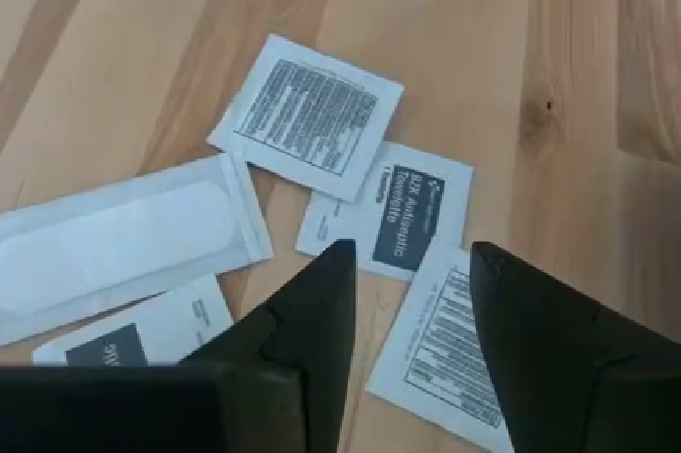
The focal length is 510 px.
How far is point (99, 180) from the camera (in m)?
0.168
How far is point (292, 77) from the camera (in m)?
0.194
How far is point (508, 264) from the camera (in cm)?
9.1
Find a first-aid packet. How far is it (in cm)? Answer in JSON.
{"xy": [82, 252], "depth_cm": 15.9}
